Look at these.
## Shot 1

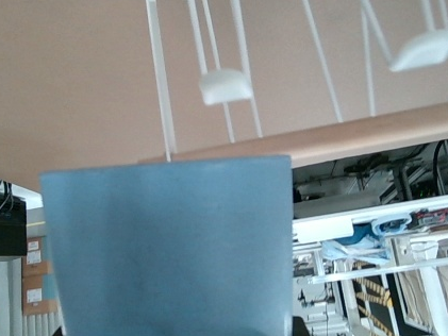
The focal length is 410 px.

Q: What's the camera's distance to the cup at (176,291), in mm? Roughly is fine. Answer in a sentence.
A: The camera is separated from the cup at (176,291) by 99 millimetres.
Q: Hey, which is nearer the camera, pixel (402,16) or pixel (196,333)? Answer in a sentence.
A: Comparing pixel (402,16) with pixel (196,333), the nearer to the camera is pixel (196,333).
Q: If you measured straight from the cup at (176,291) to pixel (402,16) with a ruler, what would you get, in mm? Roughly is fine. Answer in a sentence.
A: A straight line from the cup at (176,291) to pixel (402,16) would be 410 millimetres long.
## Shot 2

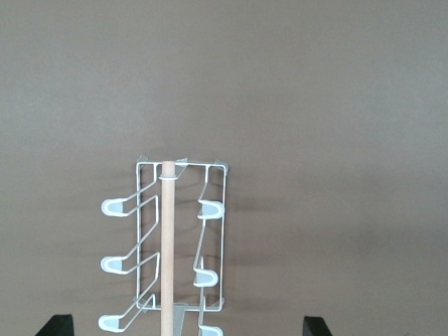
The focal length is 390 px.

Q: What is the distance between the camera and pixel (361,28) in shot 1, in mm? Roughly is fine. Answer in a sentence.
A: By my estimate, pixel (361,28) in shot 1 is 429 millimetres from the camera.
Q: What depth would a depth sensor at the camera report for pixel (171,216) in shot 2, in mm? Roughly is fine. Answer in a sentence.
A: Looking through the camera, pixel (171,216) in shot 2 is about 413 millimetres away.
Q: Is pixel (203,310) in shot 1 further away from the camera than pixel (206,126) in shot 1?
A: No.
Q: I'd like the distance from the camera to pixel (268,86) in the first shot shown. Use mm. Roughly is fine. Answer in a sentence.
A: From where the picture was taken, pixel (268,86) in the first shot shown is about 517 millimetres away.
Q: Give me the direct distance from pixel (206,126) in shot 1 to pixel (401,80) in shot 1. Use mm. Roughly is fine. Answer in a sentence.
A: In the real scene, pixel (206,126) in shot 1 and pixel (401,80) in shot 1 are separated by 273 millimetres, point to point.
